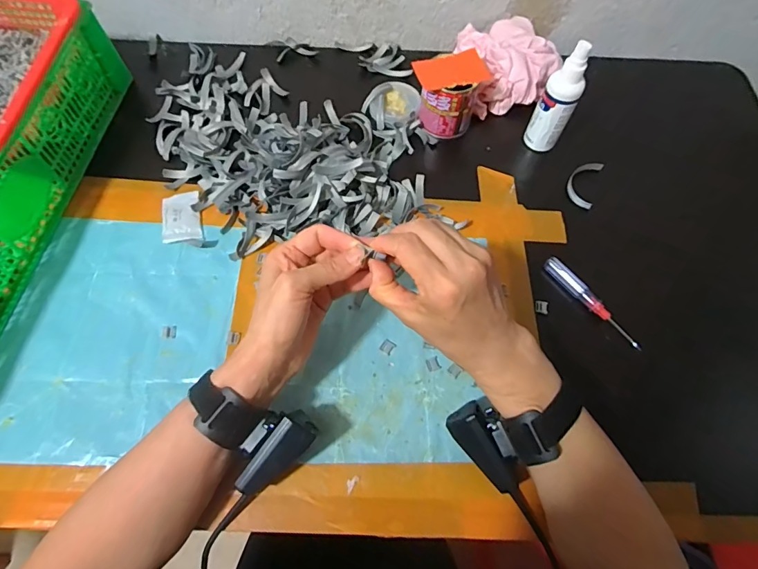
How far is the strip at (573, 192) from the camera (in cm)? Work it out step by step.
Edges: (595, 162), (581, 209)
Actual size across the view: about 5.8 cm
Size in the image = sqrt((595 - 581)^2 + (209 - 162)^2) = 49 px
Focal length: about 430 px
Depth = focal length * actual size / size in the image = 430 * 5.8 / 49 = 50.9 cm
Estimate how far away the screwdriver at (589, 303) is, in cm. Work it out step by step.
Edges: (545, 261), (640, 347)
Actual size across the view: about 13.2 cm
Size in the image = sqrt((640 - 545)^2 + (347 - 261)^2) = 128 px
Depth = focal length * actual size / size in the image = 430 * 13.2 / 128 = 44.3 cm
